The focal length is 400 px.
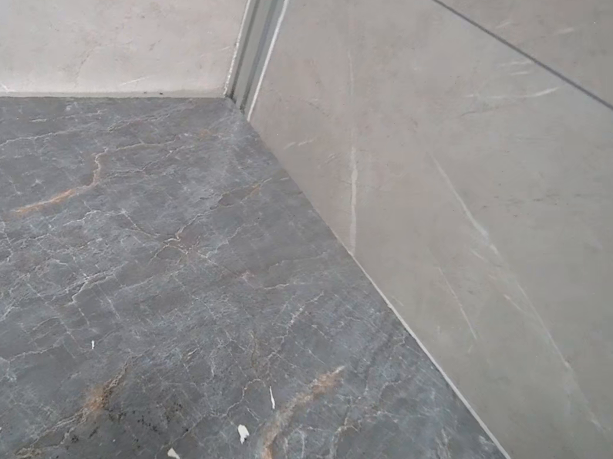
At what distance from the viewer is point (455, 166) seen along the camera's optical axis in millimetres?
393

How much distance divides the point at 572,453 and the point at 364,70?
360 millimetres

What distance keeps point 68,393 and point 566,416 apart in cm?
37.2

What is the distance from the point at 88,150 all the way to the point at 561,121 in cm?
38.3

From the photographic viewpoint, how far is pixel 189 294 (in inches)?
11.49

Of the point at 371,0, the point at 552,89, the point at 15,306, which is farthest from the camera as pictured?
the point at 371,0

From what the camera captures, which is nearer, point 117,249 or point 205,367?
point 205,367

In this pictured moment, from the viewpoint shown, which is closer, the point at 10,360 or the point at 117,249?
the point at 10,360

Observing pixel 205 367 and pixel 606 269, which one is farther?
pixel 606 269

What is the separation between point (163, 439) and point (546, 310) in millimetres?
304

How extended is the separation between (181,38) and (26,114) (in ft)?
0.66

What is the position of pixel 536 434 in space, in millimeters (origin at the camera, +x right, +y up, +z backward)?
(183, -162, -369)

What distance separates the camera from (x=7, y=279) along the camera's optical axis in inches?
9.16

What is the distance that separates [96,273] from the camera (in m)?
0.27

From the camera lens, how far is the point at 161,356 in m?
0.25

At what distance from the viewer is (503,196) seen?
14.57 inches

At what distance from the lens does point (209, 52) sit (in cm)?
50.4

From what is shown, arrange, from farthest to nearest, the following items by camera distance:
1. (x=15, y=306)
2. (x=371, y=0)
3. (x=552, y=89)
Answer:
(x=371, y=0) > (x=552, y=89) > (x=15, y=306)

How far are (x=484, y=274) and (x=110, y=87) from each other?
1.412 feet

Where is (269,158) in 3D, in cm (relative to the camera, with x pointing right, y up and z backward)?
(-4.8, 7.6, -47.2)

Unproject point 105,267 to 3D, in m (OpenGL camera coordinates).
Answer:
(-0.153, -0.026, -0.275)

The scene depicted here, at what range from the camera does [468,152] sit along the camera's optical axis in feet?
1.26

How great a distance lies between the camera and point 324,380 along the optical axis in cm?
29.3
